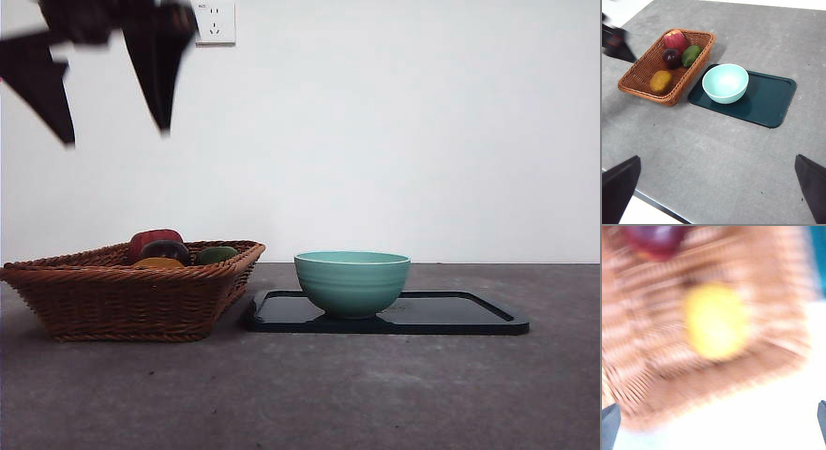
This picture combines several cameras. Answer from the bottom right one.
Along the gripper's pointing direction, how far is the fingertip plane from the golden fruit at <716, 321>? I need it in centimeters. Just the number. 11.5
